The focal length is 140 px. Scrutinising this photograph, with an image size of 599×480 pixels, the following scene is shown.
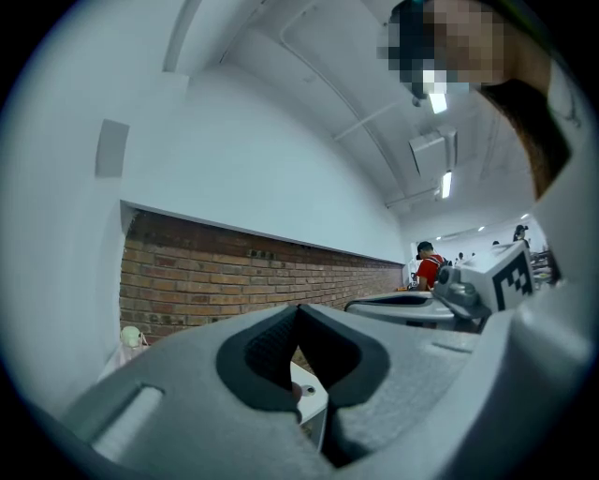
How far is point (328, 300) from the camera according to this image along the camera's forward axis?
1.295 m

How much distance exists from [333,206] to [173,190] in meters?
1.306

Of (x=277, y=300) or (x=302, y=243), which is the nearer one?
(x=277, y=300)

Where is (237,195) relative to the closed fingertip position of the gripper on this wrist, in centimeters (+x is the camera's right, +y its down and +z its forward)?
(-36.3, -29.0, 63.5)

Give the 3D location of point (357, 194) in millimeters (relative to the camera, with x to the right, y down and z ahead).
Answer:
(865, -639, 1978)

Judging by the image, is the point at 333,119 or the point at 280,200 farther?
the point at 333,119

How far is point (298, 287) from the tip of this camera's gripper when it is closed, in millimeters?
1036

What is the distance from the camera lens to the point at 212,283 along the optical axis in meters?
0.696

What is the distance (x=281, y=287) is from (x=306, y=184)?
0.871 metres

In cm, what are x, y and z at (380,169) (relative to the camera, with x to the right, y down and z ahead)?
(164.8, -139.7, 251.3)

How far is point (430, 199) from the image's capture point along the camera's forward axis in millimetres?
3574

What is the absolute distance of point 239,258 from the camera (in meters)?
0.831

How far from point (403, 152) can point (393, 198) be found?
1375 mm

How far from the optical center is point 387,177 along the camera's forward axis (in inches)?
107.00

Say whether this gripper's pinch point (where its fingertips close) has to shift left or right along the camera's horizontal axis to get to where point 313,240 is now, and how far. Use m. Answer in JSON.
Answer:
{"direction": "right", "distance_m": 0.094}

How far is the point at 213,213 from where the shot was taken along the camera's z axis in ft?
2.105

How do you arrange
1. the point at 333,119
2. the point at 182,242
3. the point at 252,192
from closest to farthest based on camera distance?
the point at 182,242 < the point at 252,192 < the point at 333,119

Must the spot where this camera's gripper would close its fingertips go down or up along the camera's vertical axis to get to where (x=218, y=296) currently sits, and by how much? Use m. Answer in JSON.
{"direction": "down", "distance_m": 0.281}

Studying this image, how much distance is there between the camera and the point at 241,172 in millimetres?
779

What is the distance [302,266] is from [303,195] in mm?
590

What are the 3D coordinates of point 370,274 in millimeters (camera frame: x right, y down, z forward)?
(1110, 585, 2070)

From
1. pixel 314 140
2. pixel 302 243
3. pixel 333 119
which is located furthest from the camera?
pixel 333 119

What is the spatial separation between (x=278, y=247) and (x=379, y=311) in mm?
961

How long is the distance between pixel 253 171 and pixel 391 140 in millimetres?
2587

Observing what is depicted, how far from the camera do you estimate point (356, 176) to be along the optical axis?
211.8cm

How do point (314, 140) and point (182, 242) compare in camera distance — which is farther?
point (314, 140)

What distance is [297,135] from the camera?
125.4cm
